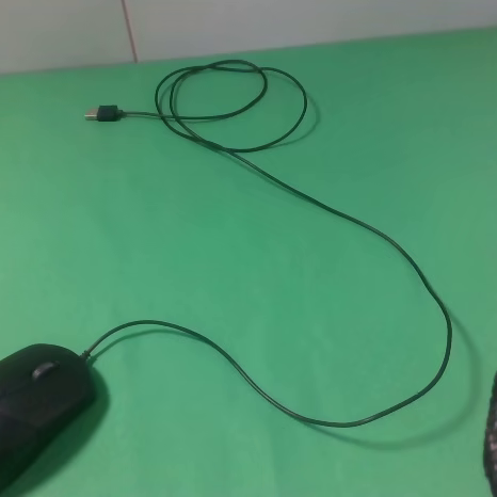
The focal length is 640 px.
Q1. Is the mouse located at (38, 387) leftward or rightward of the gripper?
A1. That's left.

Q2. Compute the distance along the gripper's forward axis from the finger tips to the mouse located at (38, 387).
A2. About 8.9 in, forward only.

